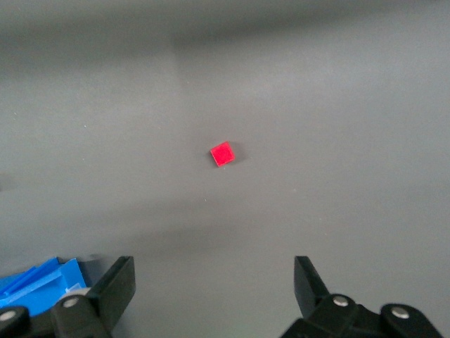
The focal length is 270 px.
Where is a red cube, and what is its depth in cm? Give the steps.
Location: (223, 153)
Edge pixels: (213, 159), (233, 149)
Span in the image = √((233 - 213)² + (159 - 149)²) = 22 px
Real span ≈ 4.4 cm
Distance = focal length × real span / span in the image = 270 × 4.4 / 22 = 54.0 cm
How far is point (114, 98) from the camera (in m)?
0.545
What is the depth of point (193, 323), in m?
0.645
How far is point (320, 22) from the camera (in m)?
0.508
